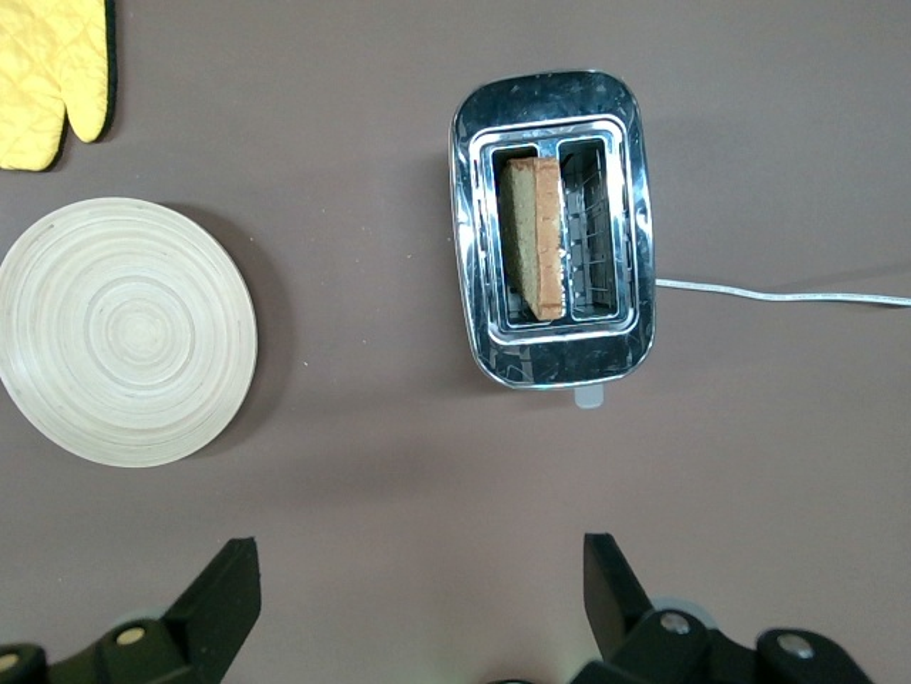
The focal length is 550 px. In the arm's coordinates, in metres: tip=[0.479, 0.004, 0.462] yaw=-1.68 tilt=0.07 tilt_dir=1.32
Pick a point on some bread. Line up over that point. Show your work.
Bread: pixel (530, 181)
Where the gripper would land: (475, 353)
Error right in the picture ≈ 0.047 m
Error up in the picture ≈ 0.149 m
Picture right, in the arm's axes = (cos(yaw), sin(yaw)) = (cos(-1.68), sin(-1.68)) = (-0.109, -0.994)
Picture up, in the arm's axes = (-sin(yaw), cos(yaw)) = (0.994, -0.109)
Move = error right × picture right + error up × picture up = 0.047 × (-0.109, -0.994) + 0.149 × (0.994, -0.109) = (0.143, -0.063) m
New position = tip + move = (0.479, 0.004) + (0.143, -0.063) = (0.622, -0.059) m
Length of the move = √(0.143² + (-0.063)²) = 0.156 m
Already lined up (within 0.02 m)? 0.156 ≥ 0.02, so no
